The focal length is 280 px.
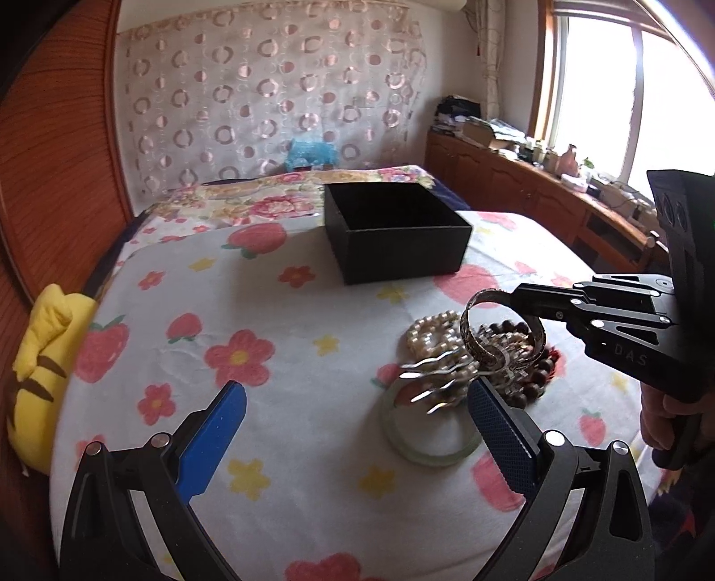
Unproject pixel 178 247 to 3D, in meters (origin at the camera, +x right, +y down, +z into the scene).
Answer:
(-0.231, -0.073, 0.297)

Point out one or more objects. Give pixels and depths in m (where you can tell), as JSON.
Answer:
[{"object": "engraved silver cuff bangle", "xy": [487, 347]}, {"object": "flower-and-strawberry bedsheet", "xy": [268, 313], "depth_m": 0.224}]

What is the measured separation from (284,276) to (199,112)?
1983 millimetres

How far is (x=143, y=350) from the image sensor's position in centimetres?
18.1

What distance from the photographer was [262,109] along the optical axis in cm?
149.5

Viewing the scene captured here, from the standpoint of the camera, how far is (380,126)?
1.800m

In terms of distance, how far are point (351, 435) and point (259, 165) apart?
6.897 ft

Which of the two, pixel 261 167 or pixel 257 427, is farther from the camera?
pixel 261 167

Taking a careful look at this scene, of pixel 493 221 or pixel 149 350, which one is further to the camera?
pixel 493 221

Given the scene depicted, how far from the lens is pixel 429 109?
179.4cm

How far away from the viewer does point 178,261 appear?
0.275m

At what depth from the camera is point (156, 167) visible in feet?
4.763

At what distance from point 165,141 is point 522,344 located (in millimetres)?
2265

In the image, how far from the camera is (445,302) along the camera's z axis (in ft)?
0.811

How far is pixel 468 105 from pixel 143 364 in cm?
240.1

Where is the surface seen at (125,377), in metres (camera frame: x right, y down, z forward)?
(-0.189, 0.060, 0.159)

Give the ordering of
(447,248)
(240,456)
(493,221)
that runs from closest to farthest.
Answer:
(240,456) < (447,248) < (493,221)

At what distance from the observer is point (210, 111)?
1359 mm
